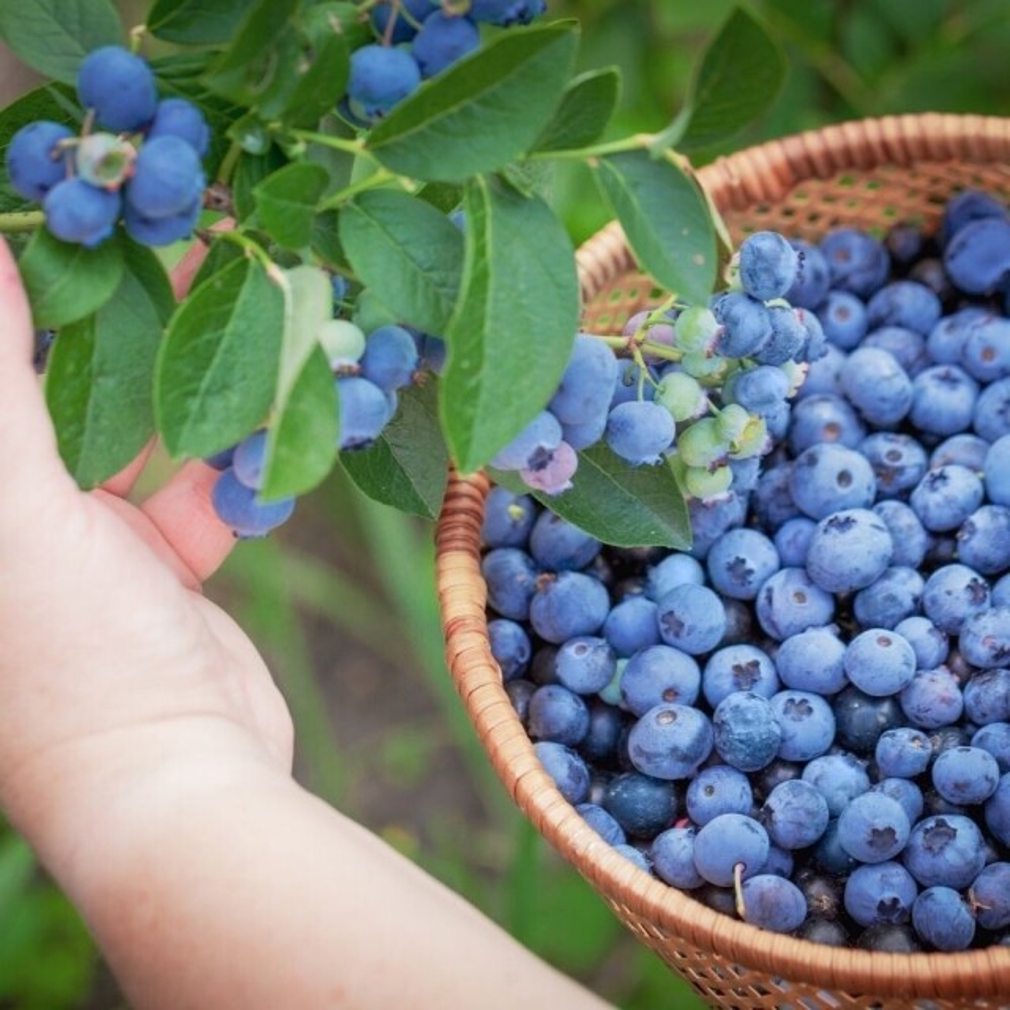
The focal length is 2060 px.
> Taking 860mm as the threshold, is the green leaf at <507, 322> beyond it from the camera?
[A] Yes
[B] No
B
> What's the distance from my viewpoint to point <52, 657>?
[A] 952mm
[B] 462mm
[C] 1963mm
B
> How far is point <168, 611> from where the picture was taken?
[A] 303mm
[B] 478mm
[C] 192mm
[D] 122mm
B
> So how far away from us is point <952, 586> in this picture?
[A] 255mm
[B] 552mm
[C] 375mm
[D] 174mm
B
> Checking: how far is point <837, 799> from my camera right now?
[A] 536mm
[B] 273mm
A
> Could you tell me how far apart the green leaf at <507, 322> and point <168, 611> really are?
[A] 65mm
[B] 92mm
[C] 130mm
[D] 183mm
C
